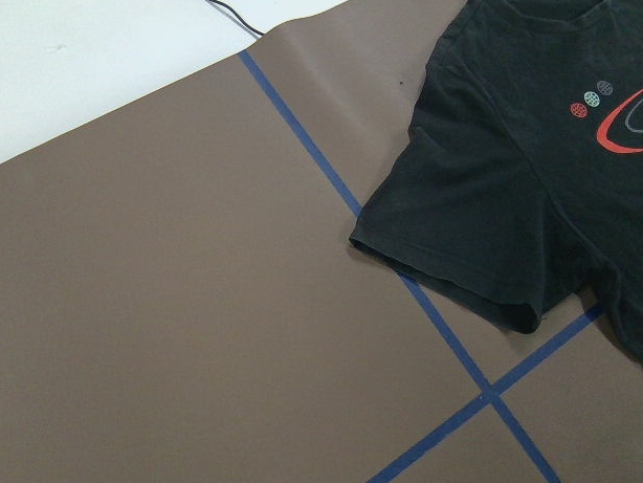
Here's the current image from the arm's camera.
distance from camera to the surface at (120, 79): 59 centimeters.
the surface at (395, 108) depth estimate: 49 centimeters.
estimated depth of the surface at (37, 474): 36 centimeters.
farther target (the surface at (399, 264), the surface at (132, 16)): The surface at (132, 16).
the surface at (508, 466) depth (from camera): 39 centimeters.
the surface at (492, 315) camera depth: 42 centimeters.
distance between the surface at (395, 108) and the surface at (132, 16): 38 centimeters.
